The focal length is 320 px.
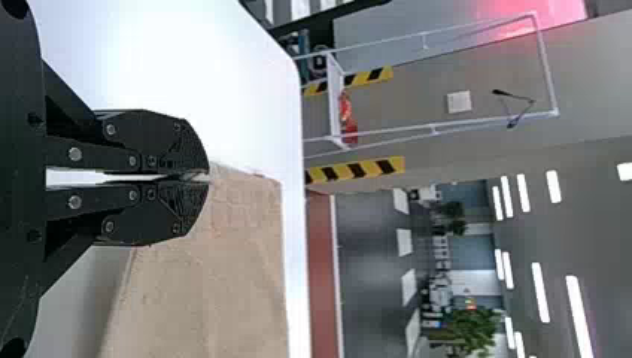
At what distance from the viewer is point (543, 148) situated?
1739 millimetres

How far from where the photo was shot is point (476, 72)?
6.303 ft

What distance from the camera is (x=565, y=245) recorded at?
5.221 metres

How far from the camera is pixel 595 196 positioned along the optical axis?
3945mm

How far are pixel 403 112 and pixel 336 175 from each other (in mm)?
596

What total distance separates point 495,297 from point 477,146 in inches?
536.79

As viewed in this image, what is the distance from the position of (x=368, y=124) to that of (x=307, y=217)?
3.067 ft

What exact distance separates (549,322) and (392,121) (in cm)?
719.1

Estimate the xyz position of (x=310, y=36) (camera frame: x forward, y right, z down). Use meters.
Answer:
(2.500, -0.042, -1.096)

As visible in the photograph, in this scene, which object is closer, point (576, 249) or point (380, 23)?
point (380, 23)

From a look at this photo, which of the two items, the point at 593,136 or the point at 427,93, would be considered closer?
the point at 593,136

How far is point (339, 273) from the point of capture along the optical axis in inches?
125.34

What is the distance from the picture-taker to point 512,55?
73.02 inches

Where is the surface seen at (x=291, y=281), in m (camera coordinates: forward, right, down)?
(0.504, -0.039, 0.162)

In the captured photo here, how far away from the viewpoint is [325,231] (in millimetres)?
2962

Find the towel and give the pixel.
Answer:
[224,276]

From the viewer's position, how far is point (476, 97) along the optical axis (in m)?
1.896

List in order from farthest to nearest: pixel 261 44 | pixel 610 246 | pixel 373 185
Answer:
pixel 610 246 > pixel 373 185 > pixel 261 44
